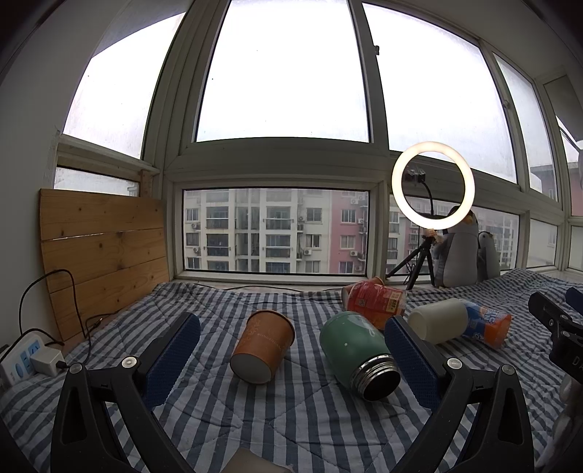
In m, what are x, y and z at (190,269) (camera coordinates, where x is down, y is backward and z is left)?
(0.079, -0.766, 0.377)

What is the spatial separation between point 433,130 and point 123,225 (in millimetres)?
1108

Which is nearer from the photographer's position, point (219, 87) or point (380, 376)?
point (380, 376)

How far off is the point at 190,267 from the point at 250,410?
2.202 ft

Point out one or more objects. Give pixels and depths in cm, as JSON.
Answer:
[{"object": "soft blue-and-white striped quilt", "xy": [292, 419], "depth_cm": 18.3}, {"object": "green flask", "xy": [355, 351], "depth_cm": 22.5}]

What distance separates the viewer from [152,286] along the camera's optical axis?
572mm

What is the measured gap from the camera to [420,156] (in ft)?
2.05

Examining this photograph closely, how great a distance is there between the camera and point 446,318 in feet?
0.95

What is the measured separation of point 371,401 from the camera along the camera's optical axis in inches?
7.68

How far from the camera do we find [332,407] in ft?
0.66

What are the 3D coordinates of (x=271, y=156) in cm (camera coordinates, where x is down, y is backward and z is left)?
(-28.3, -65.6, 6.6)

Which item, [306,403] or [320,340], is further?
[320,340]

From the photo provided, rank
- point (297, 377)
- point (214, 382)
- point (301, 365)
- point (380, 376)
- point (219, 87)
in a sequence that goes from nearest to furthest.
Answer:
1. point (380, 376)
2. point (214, 382)
3. point (297, 377)
4. point (301, 365)
5. point (219, 87)

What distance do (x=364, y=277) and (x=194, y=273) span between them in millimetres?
601

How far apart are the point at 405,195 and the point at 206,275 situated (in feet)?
2.34

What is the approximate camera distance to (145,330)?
12.87 inches

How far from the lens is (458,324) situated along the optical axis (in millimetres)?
290

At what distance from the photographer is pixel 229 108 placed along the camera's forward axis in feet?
2.15
